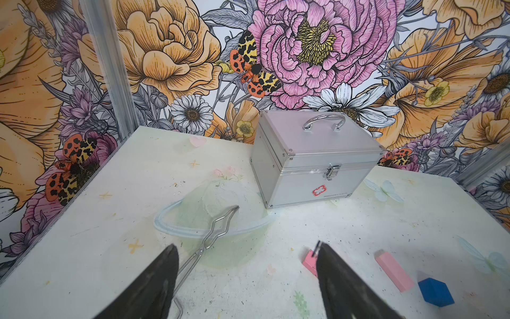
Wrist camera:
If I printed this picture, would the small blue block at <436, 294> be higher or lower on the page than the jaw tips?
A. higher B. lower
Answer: B
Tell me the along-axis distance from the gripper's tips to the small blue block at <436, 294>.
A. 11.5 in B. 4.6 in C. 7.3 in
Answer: B
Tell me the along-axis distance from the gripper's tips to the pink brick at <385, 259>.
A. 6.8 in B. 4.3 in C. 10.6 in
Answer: A
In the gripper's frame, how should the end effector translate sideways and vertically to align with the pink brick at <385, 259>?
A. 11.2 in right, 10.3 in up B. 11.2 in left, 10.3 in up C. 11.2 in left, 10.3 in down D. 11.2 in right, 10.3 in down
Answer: D
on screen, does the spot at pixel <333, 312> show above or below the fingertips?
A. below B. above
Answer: A
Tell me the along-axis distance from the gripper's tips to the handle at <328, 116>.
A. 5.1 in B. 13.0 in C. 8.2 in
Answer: B
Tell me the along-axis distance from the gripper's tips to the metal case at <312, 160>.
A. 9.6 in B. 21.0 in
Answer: A
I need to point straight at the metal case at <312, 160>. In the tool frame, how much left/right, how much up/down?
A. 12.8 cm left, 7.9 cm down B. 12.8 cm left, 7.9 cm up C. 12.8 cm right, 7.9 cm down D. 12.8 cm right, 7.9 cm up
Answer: C
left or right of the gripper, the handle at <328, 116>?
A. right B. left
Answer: A
